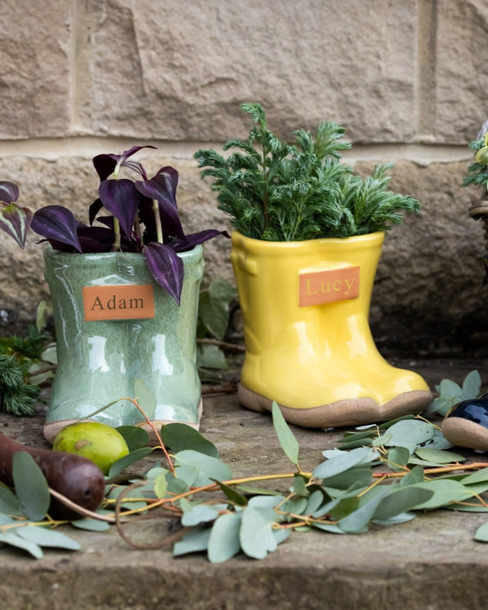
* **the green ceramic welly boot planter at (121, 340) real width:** 5.6 inches
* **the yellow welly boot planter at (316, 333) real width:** 6.6 inches
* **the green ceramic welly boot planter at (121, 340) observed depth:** 37.3 inches
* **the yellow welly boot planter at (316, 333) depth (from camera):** 39.4 inches
